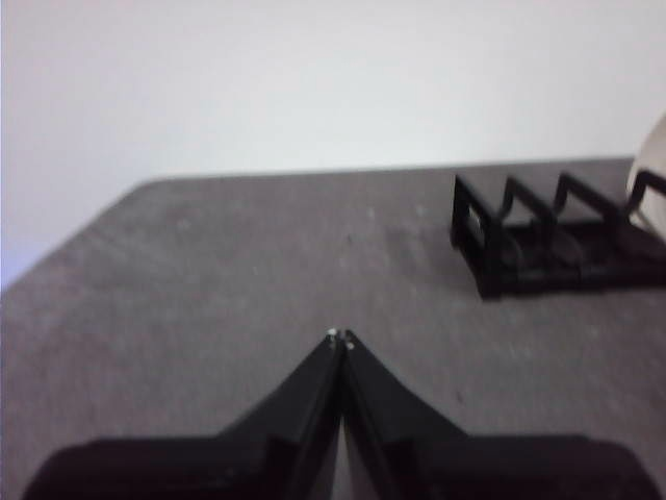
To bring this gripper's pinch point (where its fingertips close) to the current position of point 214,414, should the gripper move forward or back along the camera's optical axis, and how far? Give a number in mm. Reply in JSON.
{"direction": "forward", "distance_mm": 174}

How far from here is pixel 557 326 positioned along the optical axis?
37.3 centimetres

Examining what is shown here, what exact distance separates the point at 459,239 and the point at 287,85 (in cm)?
38.1

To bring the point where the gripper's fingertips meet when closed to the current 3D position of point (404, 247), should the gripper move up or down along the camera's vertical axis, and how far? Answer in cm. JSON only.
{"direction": "up", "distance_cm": 3.0}

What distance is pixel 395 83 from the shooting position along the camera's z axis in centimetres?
71.5

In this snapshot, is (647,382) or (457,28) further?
(457,28)

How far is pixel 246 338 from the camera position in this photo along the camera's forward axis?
376 mm

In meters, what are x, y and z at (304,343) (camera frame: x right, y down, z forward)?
(-0.028, 0.072, 0.367)

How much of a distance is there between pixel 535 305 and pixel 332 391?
13.19 inches

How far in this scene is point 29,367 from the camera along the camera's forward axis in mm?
359

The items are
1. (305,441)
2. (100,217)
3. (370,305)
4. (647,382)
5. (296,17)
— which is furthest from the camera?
(296,17)

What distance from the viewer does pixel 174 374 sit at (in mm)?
343

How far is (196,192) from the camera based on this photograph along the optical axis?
2.309ft

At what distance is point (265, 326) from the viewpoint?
38.9 centimetres

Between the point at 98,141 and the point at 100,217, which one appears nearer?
the point at 100,217

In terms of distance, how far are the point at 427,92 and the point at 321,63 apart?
0.166 metres

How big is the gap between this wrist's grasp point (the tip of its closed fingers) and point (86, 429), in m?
0.247

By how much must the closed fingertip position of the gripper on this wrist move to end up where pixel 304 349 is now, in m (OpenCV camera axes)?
(-0.028, 0.049, 0.228)

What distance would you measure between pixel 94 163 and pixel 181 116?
0.548ft

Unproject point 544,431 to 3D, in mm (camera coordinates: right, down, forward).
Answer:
(122, 108, 283)

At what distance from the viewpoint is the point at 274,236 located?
0.545 m

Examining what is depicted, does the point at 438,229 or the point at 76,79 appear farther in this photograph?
the point at 76,79

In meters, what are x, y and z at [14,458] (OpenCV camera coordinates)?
(-0.196, 0.125, 0.282)

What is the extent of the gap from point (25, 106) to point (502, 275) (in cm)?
73.6

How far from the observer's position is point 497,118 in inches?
29.17

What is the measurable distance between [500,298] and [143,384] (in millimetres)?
292

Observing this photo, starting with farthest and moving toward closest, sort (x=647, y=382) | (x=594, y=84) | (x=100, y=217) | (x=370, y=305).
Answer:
(x=594, y=84)
(x=100, y=217)
(x=370, y=305)
(x=647, y=382)
